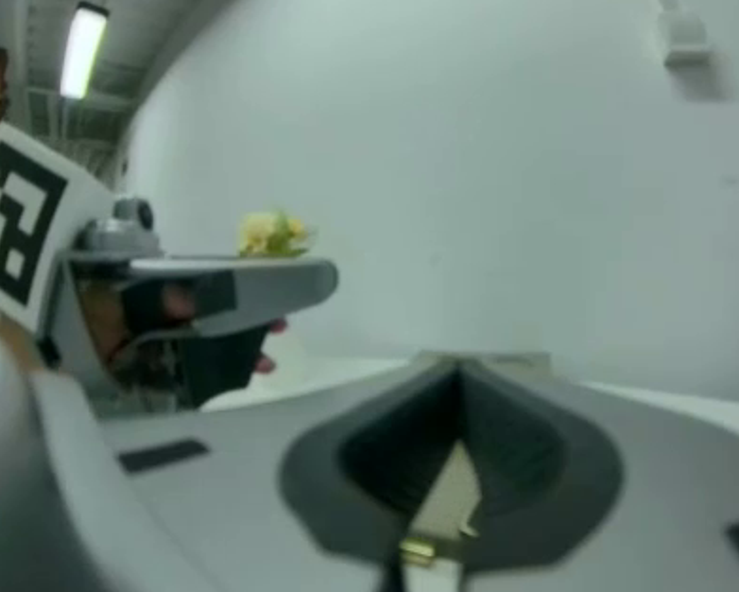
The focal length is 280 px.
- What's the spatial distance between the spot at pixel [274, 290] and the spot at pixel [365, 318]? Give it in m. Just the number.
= 0.585
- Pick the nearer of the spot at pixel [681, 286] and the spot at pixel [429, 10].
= spot at pixel [681, 286]
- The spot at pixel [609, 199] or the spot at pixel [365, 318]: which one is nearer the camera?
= spot at pixel [609, 199]
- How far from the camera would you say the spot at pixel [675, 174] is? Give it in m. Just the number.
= 0.255
